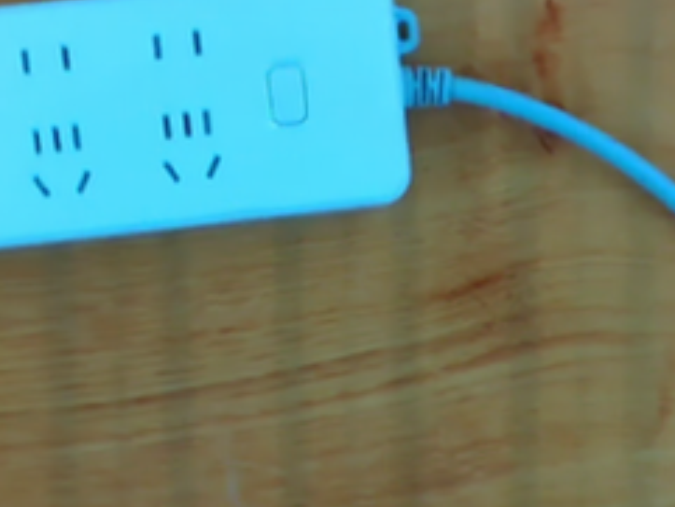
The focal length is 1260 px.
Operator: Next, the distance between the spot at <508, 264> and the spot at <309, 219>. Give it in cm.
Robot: around 7.0 centimeters
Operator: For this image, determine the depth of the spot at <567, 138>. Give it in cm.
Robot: around 43.9 centimeters
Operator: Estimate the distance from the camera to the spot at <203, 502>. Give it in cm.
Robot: around 43.4 centimeters
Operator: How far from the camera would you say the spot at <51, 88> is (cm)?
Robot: around 40.4 centimeters
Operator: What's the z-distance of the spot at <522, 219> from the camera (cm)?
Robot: around 43.8 centimeters
